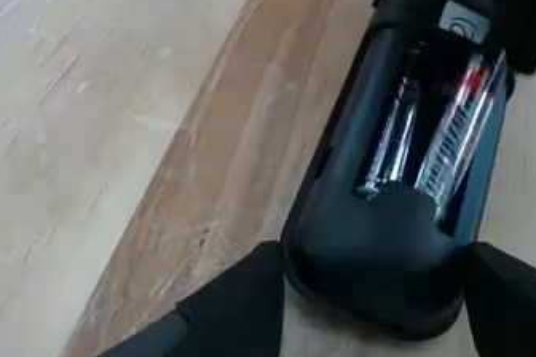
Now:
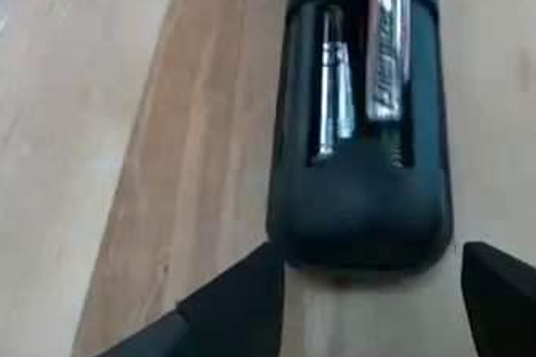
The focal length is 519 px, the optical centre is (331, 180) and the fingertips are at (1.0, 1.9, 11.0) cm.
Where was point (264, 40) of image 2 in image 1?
[341, 44]
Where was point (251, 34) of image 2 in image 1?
[329, 36]
